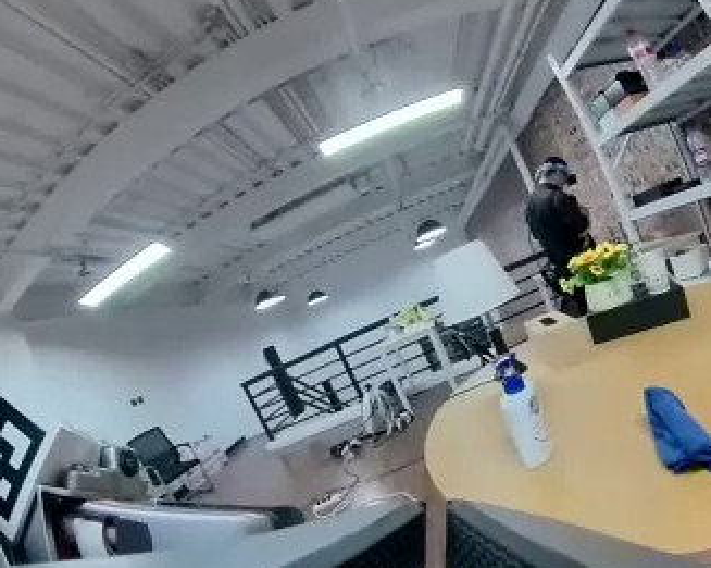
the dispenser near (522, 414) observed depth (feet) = 1.2
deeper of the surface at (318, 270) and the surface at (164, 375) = surface at (318, 270)
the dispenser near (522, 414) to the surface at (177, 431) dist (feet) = 15.0
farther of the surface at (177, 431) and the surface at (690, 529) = surface at (177, 431)
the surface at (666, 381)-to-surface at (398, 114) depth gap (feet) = 6.9
